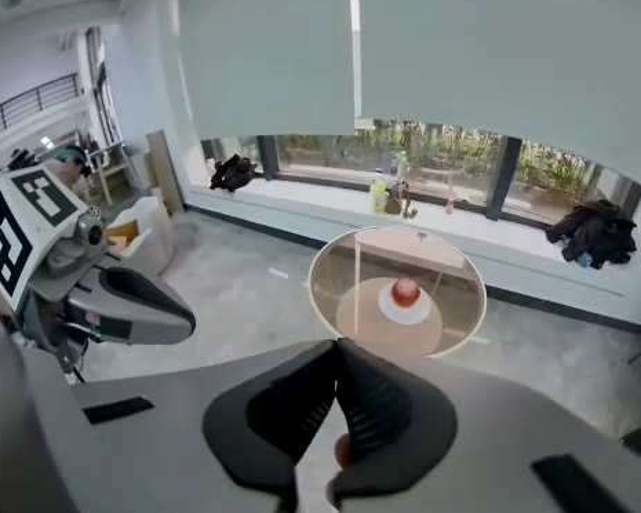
**Question:** Which would the camera see as farther away: point 455,213 or the plate seen at 410,313?
**Answer:** point 455,213

**Question:** Which object, point 331,138 or point 175,144, has more distance to the camera?
**Answer:** point 175,144

**Question:** Point 298,156 is how far from the camera?
**Answer:** 1.66 metres

**Question:** Point 174,95 is how far from the plate seen at 410,313?
**Answer:** 2.63 metres

**Question:** How far into the scene is point 174,95, counting from the camera?
**Answer:** 1.50 metres

